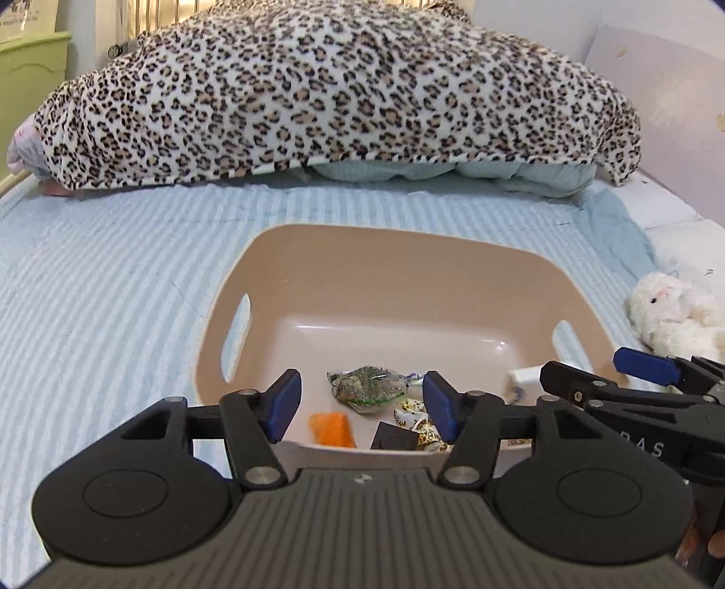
> Which one's nearer, the dark square or the spot at pixel [601, 99]? Answer in a sentence.
Weighing the dark square against the spot at pixel [601, 99] for camera distance, the nearer is the dark square.
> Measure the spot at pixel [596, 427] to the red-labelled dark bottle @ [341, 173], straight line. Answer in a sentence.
This image doesn't seem to have a red-labelled dark bottle in it.
